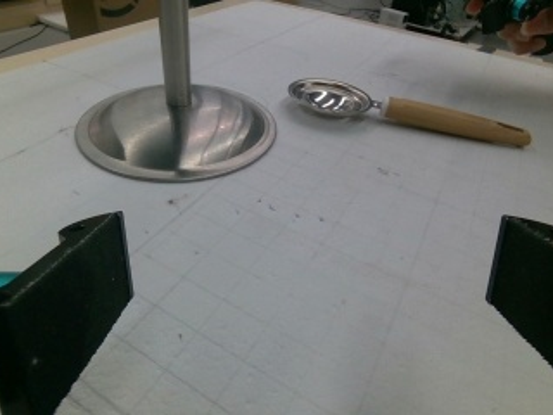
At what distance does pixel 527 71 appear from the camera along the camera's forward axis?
0.478 meters

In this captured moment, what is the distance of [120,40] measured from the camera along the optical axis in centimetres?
42.5

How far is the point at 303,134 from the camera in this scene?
0.298 meters

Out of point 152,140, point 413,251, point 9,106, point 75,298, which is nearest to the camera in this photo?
point 75,298

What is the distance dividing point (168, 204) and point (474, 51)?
50.6 cm

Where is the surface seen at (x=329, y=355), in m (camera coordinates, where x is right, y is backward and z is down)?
(0.022, -0.156, 0.062)

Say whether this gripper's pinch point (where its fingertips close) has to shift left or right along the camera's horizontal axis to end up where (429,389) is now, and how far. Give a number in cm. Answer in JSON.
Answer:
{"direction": "right", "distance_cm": 5.3}

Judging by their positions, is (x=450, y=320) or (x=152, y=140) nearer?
(x=450, y=320)

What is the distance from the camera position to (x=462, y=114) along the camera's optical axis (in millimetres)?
313

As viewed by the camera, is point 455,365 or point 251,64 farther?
point 251,64

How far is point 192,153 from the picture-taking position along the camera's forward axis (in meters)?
0.253

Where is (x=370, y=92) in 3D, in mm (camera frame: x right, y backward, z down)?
(94, -377, -115)

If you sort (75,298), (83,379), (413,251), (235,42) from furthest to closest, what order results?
(235,42), (413,251), (83,379), (75,298)

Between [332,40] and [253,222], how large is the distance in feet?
1.242

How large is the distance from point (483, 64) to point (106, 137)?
18.25 inches

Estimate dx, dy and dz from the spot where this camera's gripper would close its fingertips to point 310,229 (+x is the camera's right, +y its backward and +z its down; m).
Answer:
(0.011, -0.101, 0.005)

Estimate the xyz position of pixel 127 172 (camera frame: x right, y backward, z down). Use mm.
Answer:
(-94, -234, -22)

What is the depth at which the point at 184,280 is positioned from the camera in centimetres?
17.8

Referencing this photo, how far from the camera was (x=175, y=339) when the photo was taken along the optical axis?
15.4 centimetres

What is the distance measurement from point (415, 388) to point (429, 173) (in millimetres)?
165

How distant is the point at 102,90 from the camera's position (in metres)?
0.324

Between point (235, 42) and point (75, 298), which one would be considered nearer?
point (75, 298)

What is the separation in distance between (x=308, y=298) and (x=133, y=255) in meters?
0.089

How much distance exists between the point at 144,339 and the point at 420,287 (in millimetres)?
133

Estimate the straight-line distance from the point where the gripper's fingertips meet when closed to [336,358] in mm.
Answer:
71

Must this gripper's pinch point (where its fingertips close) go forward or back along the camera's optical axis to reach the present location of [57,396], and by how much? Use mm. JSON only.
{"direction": "back", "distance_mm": 50}

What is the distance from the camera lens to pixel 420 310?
178mm
